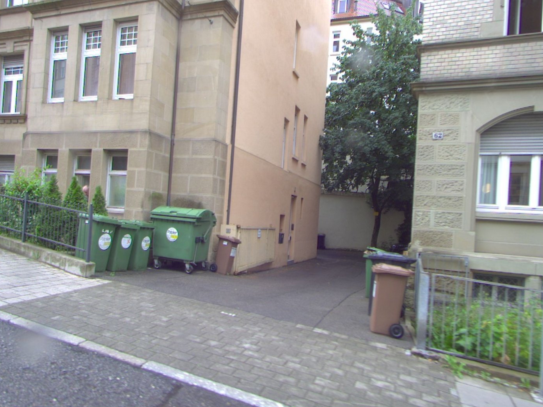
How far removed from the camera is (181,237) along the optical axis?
8621 mm

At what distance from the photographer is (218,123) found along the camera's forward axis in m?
9.84

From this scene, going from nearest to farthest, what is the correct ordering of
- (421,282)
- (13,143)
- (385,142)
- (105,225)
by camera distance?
(421,282) < (105,225) < (13,143) < (385,142)

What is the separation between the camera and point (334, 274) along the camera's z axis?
1393cm

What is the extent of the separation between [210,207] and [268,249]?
4131mm

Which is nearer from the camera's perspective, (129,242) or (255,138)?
(129,242)

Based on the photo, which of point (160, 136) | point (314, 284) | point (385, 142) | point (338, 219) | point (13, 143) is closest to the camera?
point (160, 136)

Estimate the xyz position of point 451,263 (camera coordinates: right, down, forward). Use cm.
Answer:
(356, 115, 770)

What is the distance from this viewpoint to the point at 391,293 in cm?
526

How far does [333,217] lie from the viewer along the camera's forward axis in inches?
1108

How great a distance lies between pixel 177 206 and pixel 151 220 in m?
1.03

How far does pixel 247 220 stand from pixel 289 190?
14.2ft

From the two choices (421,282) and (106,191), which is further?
(106,191)

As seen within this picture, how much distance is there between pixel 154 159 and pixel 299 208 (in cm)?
897

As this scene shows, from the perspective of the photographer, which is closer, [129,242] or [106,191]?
[129,242]

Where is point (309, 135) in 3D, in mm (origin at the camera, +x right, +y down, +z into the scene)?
(1792, -3078, 18415)

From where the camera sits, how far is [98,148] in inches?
374

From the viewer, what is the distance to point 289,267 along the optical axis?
15.7 meters

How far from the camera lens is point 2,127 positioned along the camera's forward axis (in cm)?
1209

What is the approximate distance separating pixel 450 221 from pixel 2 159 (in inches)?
518

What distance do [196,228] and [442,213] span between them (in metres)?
5.22

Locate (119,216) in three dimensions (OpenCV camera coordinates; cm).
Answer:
(-369, 30, 920)

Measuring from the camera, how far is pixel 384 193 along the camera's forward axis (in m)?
26.7
